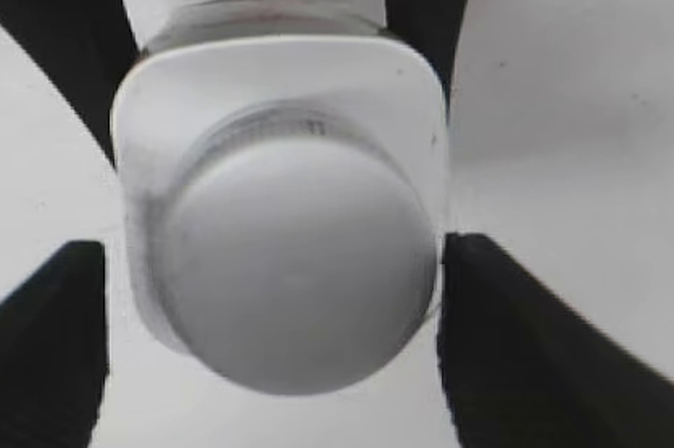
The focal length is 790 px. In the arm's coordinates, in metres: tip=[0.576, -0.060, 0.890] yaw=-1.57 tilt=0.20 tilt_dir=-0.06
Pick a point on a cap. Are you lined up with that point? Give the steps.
Cap: at (297, 274)
Where the gripper would land: (276, 298)
Error right in the picture ≈ 0.002 m
Error up in the picture ≈ 0.013 m
Picture right, in the arm's axes = (cos(yaw), sin(yaw)) = (cos(-1.57), sin(-1.57)) = (0.001, -1.000)
Picture up, in the arm's axes = (-sin(yaw), cos(yaw)) = (1.000, 0.001)
Move = error right × picture right + error up × picture up = 0.002 × (0.001, -1.000) + 0.013 × (1.000, 0.001) = (0.013, -0.002) m
Goal = tip + move = (0.576, -0.060) + (0.013, -0.002) = (0.589, -0.062) m
Distance to move = √(0.013² + (-0.002)²) = 0.013 m
Lined up (within 0.02 m)? 0.013 < 0.02, so yes
